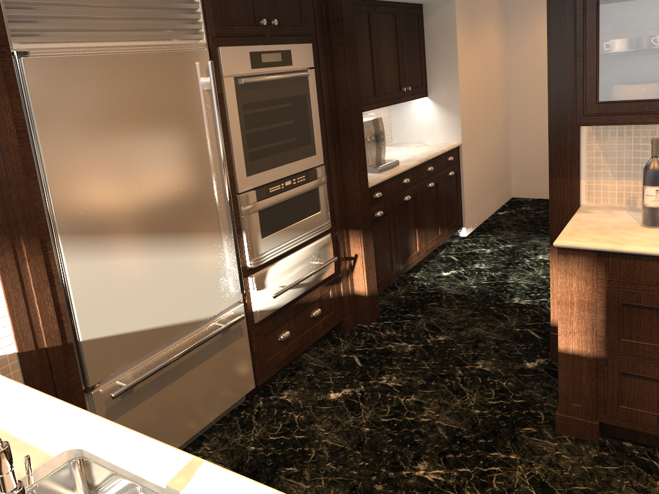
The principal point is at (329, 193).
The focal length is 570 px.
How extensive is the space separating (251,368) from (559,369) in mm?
1486

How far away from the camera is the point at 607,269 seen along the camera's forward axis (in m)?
2.29

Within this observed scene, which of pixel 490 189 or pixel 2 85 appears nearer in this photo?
pixel 2 85

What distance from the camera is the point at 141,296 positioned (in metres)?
2.34

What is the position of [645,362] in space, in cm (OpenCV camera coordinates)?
(128, 68, 230)

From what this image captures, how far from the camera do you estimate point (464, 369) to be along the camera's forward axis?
3.14 meters

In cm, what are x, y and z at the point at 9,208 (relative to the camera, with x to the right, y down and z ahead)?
(-106, 5, 188)

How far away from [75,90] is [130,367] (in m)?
1.13

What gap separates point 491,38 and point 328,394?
4.17 meters

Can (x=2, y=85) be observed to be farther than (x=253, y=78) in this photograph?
No

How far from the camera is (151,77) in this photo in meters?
2.34

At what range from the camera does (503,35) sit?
241 inches

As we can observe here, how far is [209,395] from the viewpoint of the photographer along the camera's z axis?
269cm

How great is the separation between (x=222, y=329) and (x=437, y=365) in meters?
1.28

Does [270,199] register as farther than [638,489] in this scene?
Yes

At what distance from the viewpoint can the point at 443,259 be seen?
4.86 m

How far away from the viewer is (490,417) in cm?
271

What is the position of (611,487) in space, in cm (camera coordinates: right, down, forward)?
(110, 115, 221)

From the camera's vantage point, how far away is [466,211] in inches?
213

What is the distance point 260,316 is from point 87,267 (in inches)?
41.6

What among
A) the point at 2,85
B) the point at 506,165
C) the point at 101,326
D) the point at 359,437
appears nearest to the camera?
the point at 2,85

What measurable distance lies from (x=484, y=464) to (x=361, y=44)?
2.95 m

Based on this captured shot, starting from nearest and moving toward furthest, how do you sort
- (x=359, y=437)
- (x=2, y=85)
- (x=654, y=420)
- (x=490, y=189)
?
(x=2, y=85), (x=654, y=420), (x=359, y=437), (x=490, y=189)
